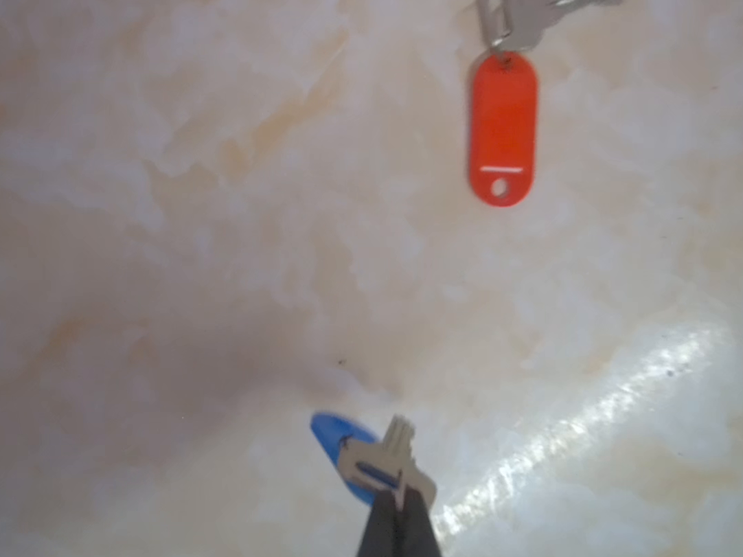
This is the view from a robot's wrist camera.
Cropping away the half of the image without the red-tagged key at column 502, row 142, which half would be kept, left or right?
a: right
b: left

a

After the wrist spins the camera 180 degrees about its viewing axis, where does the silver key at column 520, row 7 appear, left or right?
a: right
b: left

b

